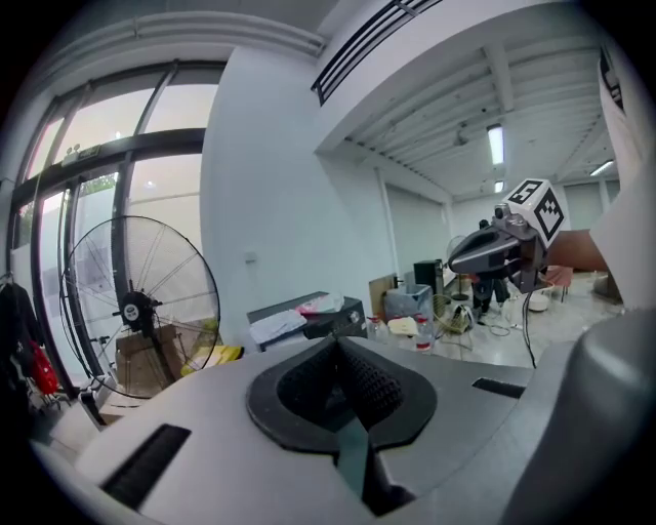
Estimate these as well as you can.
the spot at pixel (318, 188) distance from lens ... 1.6 metres
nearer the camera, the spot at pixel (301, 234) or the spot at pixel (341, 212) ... the spot at pixel (301, 234)
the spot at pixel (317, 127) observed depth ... 1.5 metres
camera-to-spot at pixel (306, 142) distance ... 1.5 metres
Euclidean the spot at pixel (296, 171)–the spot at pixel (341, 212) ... 0.7 metres
